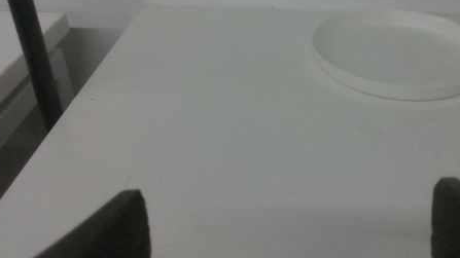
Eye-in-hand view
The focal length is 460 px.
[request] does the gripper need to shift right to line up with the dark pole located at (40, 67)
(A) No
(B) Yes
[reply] A
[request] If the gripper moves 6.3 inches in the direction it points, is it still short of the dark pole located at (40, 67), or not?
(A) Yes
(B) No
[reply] A
